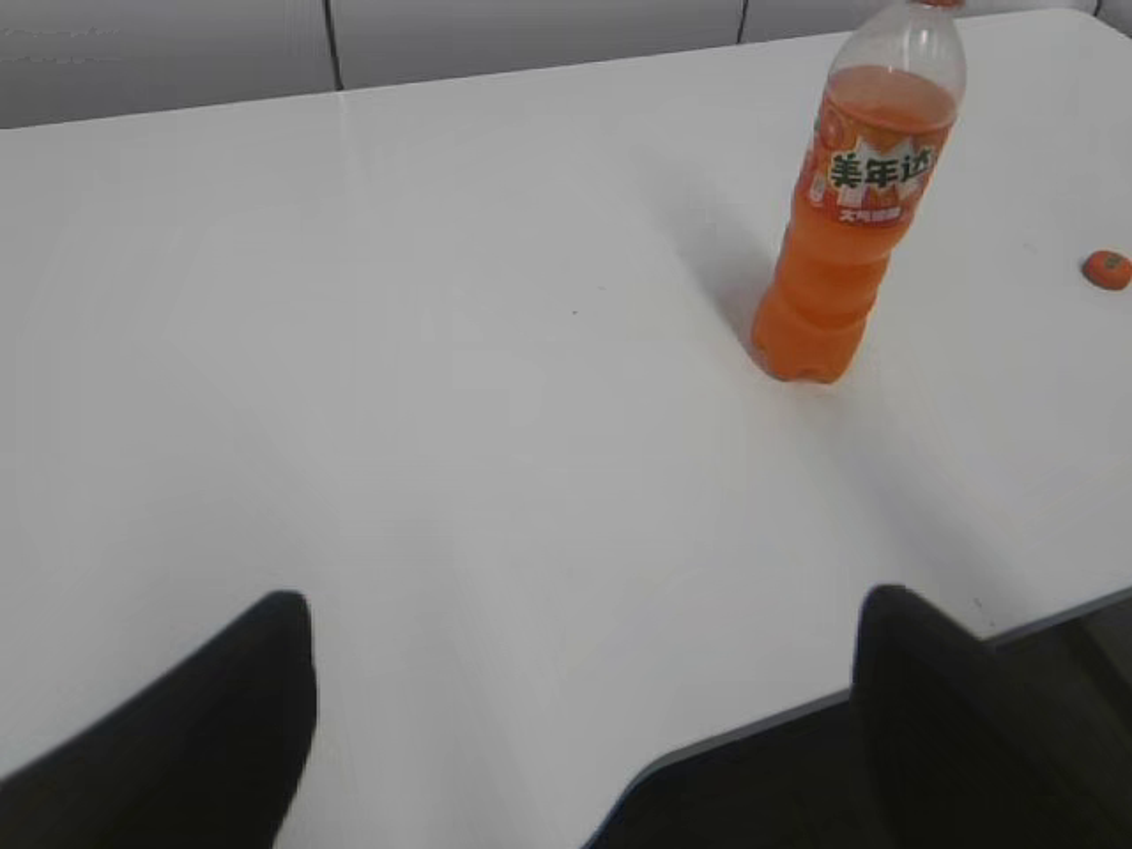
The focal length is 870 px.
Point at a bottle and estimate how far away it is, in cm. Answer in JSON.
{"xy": [897, 75], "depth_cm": 36.8}
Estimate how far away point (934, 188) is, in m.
0.644
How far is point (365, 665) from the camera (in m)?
0.362
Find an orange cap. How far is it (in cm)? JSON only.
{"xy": [1109, 269], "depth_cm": 56.4}
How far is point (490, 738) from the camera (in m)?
0.344
